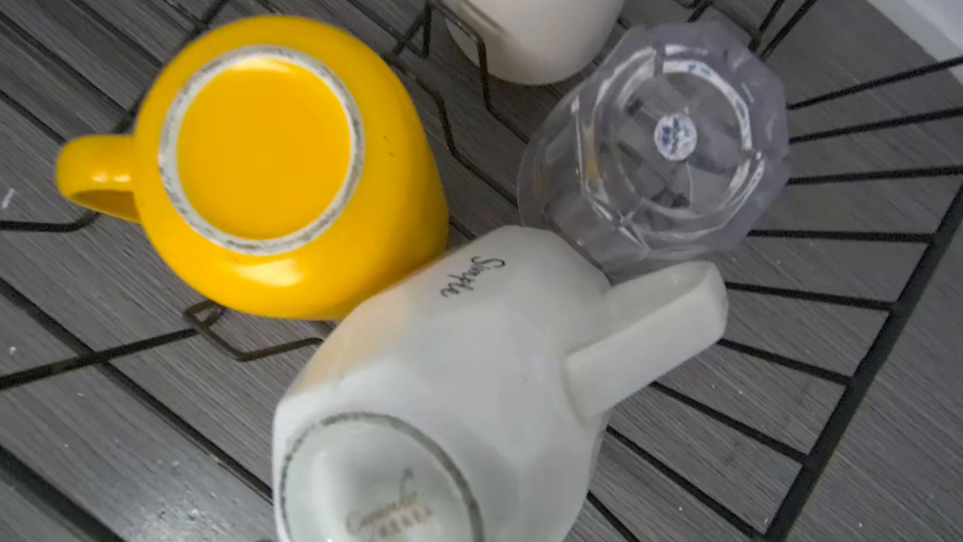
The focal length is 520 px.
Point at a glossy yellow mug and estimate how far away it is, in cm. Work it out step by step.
Pixel: (270, 172)
Edges: (170, 266), (398, 80)
Span in pixels = sqrt((398 - 170)^2 + (266 - 80)^2) = 294 px
Real span ≈ 7.3 cm
Distance = focal length * real span / span in pixels = 520 * 7.3 / 294 = 12.9 cm
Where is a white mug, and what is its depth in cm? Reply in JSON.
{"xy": [441, 417], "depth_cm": 9.9}
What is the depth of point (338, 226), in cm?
13.0
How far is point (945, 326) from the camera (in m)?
0.282
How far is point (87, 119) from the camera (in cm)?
24.5
